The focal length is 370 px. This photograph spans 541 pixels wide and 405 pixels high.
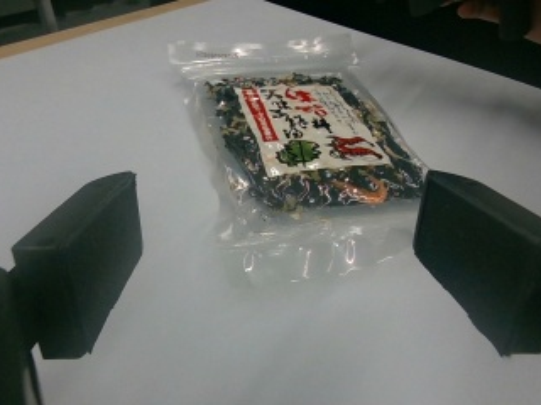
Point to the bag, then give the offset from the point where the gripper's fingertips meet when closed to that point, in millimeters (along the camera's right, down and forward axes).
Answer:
(303, 152), offset (18, -43, 156)

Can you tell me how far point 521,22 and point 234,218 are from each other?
0.312 metres

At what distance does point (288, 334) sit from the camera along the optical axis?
0.186m

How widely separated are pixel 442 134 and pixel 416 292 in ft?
0.660

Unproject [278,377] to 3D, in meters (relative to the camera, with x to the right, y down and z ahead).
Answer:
(0.003, 0.081, 0.170)

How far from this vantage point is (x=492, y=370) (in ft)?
0.616

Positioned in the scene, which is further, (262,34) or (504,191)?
(262,34)

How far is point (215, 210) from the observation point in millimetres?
244

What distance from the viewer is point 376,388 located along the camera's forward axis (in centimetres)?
17.3

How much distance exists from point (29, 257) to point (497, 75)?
1.918ft

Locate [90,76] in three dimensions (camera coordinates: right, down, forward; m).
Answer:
(-0.179, -0.125, 0.354)

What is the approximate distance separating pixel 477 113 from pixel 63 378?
43.5 cm

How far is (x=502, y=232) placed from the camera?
0.076 m

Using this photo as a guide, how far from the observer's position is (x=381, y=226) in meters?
0.252

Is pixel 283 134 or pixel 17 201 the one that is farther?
pixel 283 134

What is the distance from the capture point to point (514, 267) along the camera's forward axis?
74 millimetres

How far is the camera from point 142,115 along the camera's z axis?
31.7cm

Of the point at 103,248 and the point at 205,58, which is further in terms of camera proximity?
the point at 205,58
